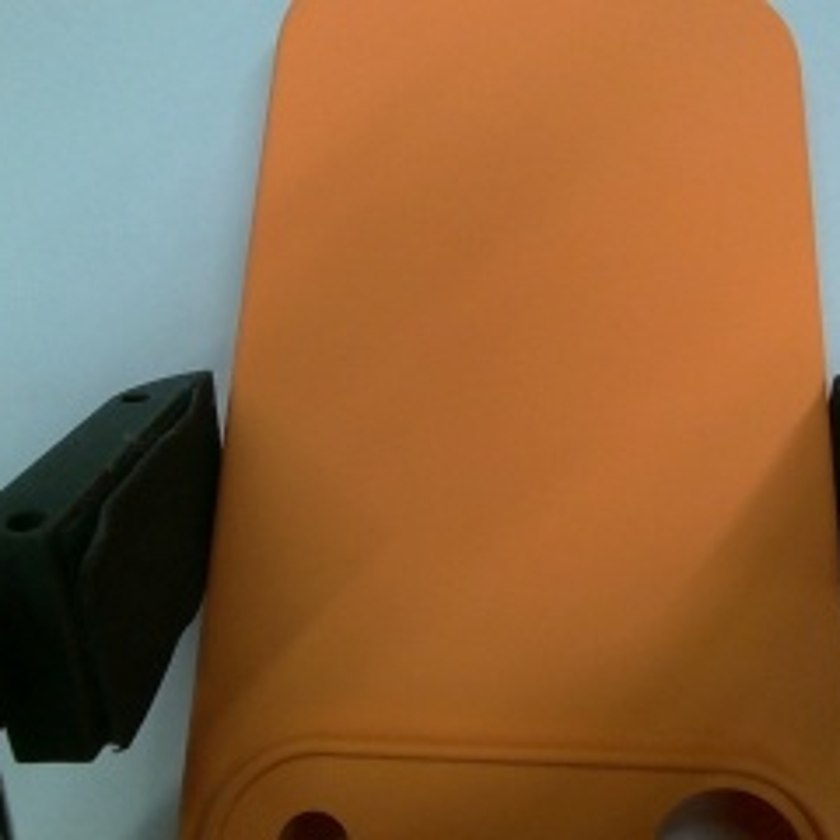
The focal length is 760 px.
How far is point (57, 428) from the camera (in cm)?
10.3
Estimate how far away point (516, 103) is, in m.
0.096
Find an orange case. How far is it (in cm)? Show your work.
Location: (519, 652)
Edges: (229, 420), (824, 420)
Apparent size = 824 - 229 = 595 px
Physical size ≈ 6.9 cm
Depth = focal length × physical size / apparent size = 760 × 6.9 / 595 = 8.8 cm
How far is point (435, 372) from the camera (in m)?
0.088
